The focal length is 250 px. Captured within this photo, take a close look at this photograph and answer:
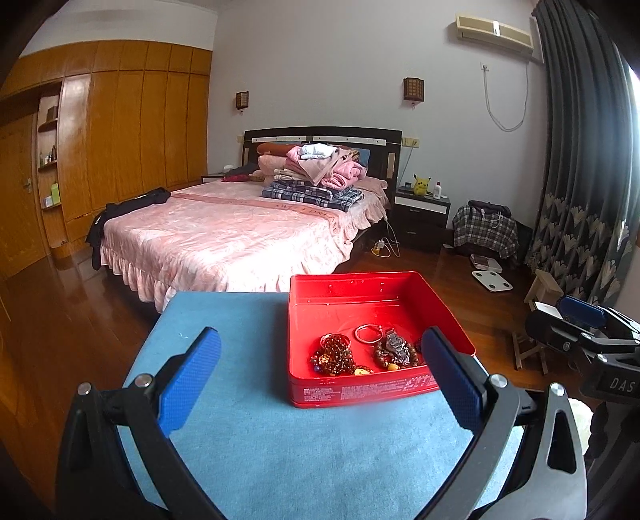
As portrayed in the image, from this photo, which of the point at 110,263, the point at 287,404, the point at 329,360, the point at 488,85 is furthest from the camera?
the point at 488,85

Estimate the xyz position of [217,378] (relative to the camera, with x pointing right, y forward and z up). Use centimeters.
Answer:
(-14.6, 29.7, -16.3)

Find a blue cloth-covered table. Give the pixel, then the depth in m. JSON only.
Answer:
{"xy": [280, 448], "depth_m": 0.215}

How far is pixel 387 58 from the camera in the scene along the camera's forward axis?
1.765 m

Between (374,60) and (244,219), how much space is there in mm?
2172

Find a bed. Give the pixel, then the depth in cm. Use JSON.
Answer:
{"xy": [240, 236], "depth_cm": 90.5}

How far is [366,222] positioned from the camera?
1720 millimetres

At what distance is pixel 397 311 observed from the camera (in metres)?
0.456

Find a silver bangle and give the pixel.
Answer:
(368, 333)

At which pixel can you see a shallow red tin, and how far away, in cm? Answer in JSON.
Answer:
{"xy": [360, 390], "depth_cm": 25.8}

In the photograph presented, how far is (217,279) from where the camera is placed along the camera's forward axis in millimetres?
676

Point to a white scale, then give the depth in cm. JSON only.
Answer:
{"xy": [492, 276], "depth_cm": 162.6}

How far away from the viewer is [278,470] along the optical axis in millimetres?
190

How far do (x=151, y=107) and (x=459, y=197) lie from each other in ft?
12.253

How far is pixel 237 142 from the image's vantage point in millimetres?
2905

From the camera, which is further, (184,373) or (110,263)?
(110,263)

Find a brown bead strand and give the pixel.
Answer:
(380, 355)

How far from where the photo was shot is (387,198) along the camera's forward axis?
2.239 meters

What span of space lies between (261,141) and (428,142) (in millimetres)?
1920

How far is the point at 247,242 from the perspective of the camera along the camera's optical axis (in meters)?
0.864

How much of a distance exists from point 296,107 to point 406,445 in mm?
2962

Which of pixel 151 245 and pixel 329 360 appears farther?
pixel 151 245

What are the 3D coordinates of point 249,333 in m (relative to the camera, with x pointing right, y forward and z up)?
(-0.121, 0.388, -0.117)
